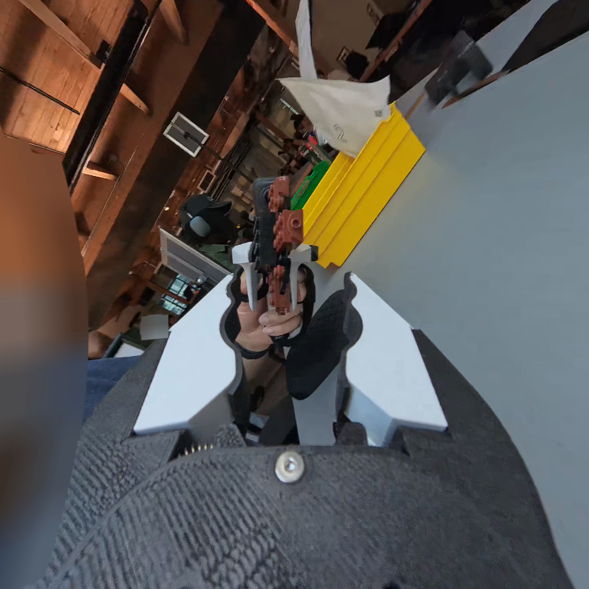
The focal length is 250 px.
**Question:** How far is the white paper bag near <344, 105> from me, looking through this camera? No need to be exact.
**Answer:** 17 in.

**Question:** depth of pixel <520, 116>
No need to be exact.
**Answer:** 12 in.

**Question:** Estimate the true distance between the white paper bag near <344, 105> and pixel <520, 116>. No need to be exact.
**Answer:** 10 in.

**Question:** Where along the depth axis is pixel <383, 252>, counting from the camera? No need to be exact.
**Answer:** 16 in.

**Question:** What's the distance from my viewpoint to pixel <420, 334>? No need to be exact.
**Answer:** 3 in.

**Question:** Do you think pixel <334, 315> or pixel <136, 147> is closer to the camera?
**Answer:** Pixel <334, 315>.

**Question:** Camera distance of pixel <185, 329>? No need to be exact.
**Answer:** 4 in.

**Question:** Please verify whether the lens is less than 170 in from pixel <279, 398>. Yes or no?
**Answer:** Yes.

